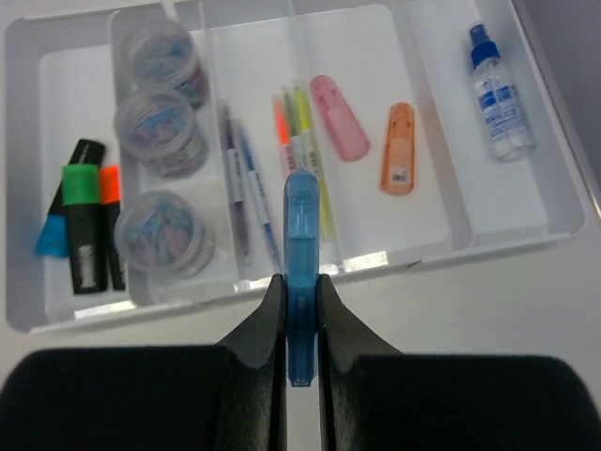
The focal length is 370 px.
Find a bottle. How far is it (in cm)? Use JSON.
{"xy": [501, 112], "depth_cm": 32.4}
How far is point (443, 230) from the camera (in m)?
0.317
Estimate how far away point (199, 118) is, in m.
0.337
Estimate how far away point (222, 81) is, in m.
0.345
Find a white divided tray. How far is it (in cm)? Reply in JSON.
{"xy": [397, 51], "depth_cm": 35.6}
